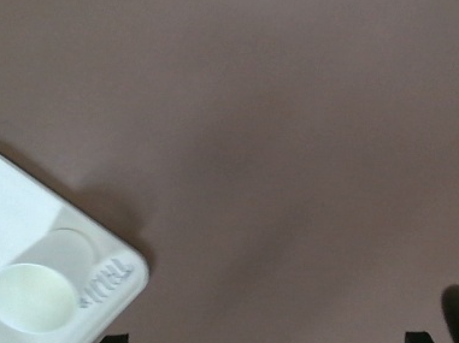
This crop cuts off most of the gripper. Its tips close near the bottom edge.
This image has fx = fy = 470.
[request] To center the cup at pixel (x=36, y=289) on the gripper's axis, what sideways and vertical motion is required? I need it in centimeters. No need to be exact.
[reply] 23 centimeters left; 8 centimeters down
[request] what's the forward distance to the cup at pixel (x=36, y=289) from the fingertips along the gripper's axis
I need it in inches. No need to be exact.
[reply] 10 inches
